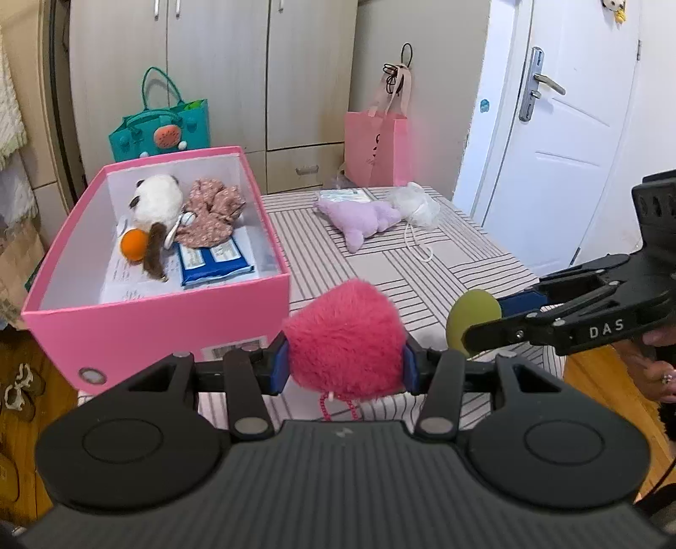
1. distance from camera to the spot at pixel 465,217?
About 543 mm.
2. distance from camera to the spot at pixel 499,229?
About 935 mm.
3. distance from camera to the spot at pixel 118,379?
About 191 mm.
